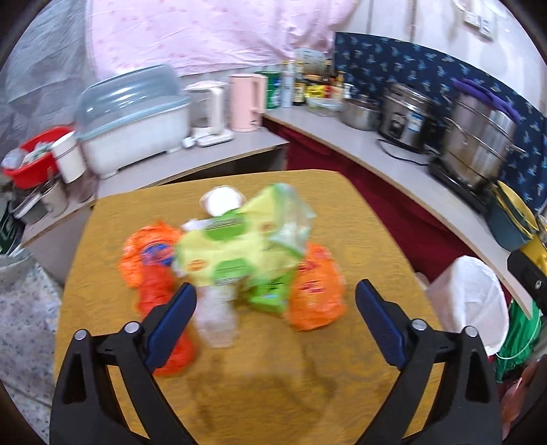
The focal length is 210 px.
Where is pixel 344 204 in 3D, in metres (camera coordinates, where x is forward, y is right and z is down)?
(0.463, 0.159, -0.043)

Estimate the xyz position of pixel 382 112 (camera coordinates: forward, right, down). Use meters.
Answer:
(0.728, 0.465, -0.473)

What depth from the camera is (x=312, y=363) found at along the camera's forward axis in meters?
0.226

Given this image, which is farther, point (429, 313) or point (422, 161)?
point (422, 161)

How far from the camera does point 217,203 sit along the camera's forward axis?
0.324 metres

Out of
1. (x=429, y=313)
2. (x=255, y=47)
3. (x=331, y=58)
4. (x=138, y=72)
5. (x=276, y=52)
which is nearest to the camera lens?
(x=429, y=313)

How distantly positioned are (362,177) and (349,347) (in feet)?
1.939

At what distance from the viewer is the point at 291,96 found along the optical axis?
0.912 metres

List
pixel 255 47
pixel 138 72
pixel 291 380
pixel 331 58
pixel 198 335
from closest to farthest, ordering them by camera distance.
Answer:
pixel 291 380 → pixel 198 335 → pixel 138 72 → pixel 255 47 → pixel 331 58

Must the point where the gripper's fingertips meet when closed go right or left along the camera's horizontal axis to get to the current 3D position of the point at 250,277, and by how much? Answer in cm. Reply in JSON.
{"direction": "left", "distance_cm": 2.7}

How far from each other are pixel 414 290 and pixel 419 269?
0.425 meters

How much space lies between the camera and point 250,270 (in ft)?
0.742

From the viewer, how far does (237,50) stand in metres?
0.695

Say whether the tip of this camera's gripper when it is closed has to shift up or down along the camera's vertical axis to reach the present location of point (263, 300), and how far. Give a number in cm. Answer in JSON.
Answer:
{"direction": "down", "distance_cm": 6.1}

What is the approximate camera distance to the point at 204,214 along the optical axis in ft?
1.337

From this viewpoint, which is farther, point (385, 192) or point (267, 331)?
point (385, 192)

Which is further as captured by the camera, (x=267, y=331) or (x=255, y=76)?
(x=255, y=76)

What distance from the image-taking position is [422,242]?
575mm

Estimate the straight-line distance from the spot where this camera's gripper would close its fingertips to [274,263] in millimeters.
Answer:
104

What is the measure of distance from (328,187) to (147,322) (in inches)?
19.33

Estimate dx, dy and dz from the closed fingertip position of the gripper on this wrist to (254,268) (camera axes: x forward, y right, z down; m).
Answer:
(0.097, -0.021, 0.015)

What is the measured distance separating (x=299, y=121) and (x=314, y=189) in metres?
0.445

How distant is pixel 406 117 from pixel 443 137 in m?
0.177

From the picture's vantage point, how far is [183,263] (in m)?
0.235

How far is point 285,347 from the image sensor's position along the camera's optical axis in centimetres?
24.2

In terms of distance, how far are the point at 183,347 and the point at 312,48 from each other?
4.613ft

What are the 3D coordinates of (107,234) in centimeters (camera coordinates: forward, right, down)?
(34.5, -35.4, 2.6)
